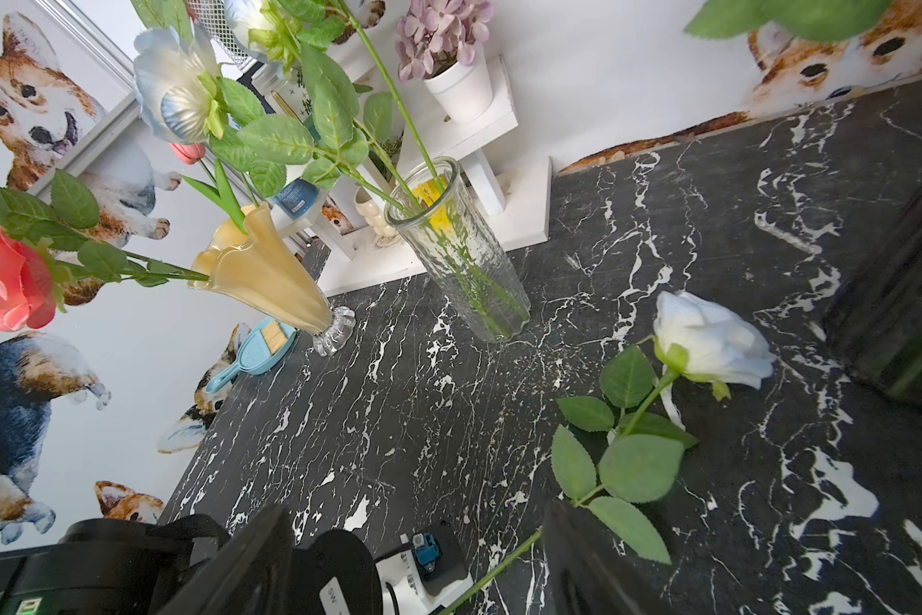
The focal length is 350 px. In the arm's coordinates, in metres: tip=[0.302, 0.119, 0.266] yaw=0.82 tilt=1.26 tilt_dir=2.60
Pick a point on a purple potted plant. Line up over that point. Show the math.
Purple potted plant: pixel (444, 27)
Spot straight below the gripper: (607, 609)
Offset right in the picture ≈ 0.036 m, after correcting for the viewing angle (in raw pixels, the point is left of the landing spot)
Offset up in the picture ≈ 0.375 m
Picture right, in the arm's axes = (cos(yaw), sin(yaw)) = (cos(0.82), sin(0.82)) = (0.682, 0.731)
Picture up, in the arm's axes = (-sin(yaw), cos(yaw)) = (-0.731, 0.682)
Move = offset right * picture right + offset up * picture up = 0.036 * (0.682, 0.731) + 0.375 * (-0.731, 0.682) = (-0.250, 0.282) m
Goal = tip + move = (0.302, 0.119) + (-0.250, 0.282) = (0.052, 0.401) m
Distance to move = sqrt((-0.250)^2 + 0.282^2) = 0.377 m
Lined up before moving (within 0.02 m)? 0.377 >= 0.02, so no
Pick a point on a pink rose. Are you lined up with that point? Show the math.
Pink rose: pixel (11, 280)
Spot straight below the gripper: (607, 609)
Offset right in the picture ≈ -0.300 m
Offset up in the picture ≈ 0.169 m
Picture right, in the arm's axes = (cos(yaw), sin(yaw)) = (cos(0.82), sin(0.82)) = (0.682, 0.731)
Picture up, in the arm's axes = (-sin(yaw), cos(yaw)) = (-0.731, 0.682)
Move = offset right * picture right + offset up * picture up = -0.300 * (0.682, 0.731) + 0.169 * (-0.731, 0.682) = (-0.328, -0.104) m
Goal = tip + move = (0.302, 0.119) + (-0.328, -0.104) = (-0.026, 0.015) m
Distance to move = sqrt((-0.328)^2 + (-0.104)^2) = 0.344 m
Lined up (within 0.02 m)? 0.344 >= 0.02, so no
